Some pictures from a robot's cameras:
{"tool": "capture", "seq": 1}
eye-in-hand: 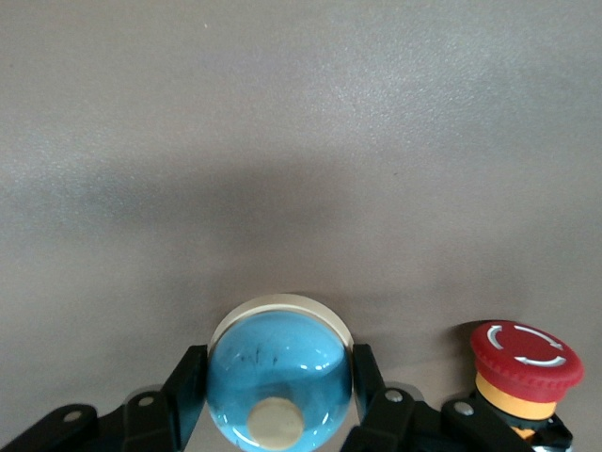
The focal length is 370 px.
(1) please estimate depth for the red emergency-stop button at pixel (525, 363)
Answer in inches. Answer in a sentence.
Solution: I'd say 5.3 inches.
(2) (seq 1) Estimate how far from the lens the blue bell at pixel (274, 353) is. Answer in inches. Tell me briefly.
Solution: Approximately 5.2 inches.
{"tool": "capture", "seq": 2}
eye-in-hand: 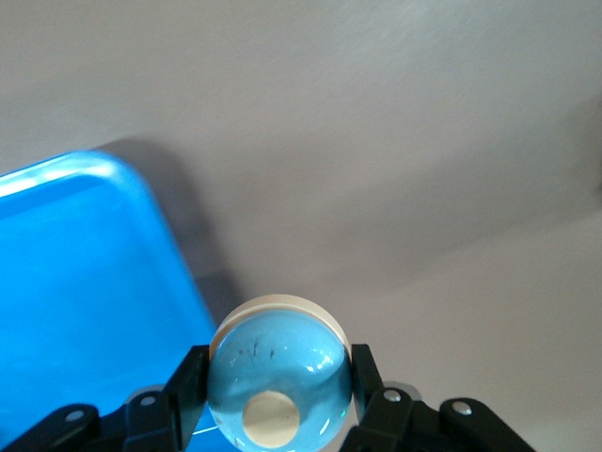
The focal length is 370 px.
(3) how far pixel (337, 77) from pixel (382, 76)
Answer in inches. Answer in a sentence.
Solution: My estimate is 1.1 inches.
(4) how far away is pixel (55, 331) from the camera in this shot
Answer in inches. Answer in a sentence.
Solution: I'd estimate 10.7 inches.
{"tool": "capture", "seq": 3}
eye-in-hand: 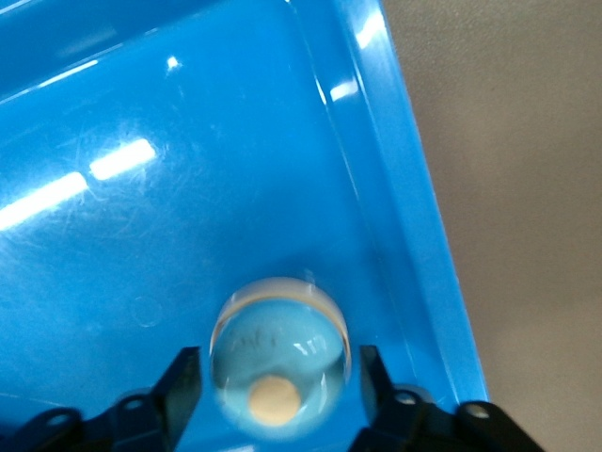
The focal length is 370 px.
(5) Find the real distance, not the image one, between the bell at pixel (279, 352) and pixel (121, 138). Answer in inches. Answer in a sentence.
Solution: The distance is about 4.3 inches.
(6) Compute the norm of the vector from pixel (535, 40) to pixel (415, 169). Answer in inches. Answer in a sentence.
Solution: My estimate is 3.1 inches.
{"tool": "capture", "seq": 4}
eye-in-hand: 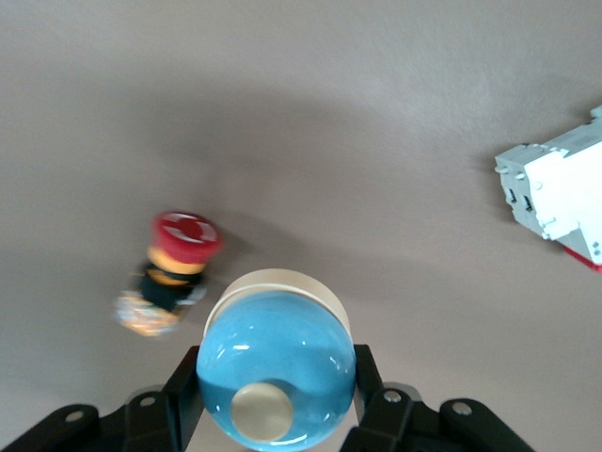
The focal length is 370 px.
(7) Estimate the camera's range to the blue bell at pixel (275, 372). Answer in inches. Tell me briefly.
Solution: Estimated at 4.6 inches.
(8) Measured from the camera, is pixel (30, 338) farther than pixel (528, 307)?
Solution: Yes
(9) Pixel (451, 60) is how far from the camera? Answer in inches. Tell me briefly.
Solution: 7.5 inches or so.
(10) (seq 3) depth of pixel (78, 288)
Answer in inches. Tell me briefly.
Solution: 6.8 inches, roughly.
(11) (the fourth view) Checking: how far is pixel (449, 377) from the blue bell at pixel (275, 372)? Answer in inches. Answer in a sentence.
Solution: They're about 7.3 inches apart.
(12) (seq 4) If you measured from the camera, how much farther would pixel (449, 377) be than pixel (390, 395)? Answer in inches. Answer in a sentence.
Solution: Depth difference is 5.5 inches.
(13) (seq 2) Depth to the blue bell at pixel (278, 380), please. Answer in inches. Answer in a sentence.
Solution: I'd say 5.1 inches.
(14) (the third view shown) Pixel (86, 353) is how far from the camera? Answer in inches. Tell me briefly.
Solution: 7.2 inches or so.
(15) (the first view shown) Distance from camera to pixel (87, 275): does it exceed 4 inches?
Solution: Yes
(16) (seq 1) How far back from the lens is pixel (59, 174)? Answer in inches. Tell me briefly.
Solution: Somewhere near 5.8 inches.
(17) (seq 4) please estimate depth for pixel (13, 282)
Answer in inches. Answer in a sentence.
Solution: The camera is 10.1 inches from pixel (13, 282).
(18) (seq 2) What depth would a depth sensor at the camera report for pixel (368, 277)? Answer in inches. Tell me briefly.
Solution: Maybe 10.6 inches.
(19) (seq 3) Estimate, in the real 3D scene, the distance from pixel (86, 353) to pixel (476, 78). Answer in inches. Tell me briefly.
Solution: Roughly 8.8 inches.
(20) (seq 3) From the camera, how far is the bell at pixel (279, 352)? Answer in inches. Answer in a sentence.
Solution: It's roughly 5.5 inches from the lens.
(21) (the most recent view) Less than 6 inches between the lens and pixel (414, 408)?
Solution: Yes
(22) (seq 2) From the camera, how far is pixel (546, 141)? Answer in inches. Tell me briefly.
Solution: 9.4 inches, roughly.
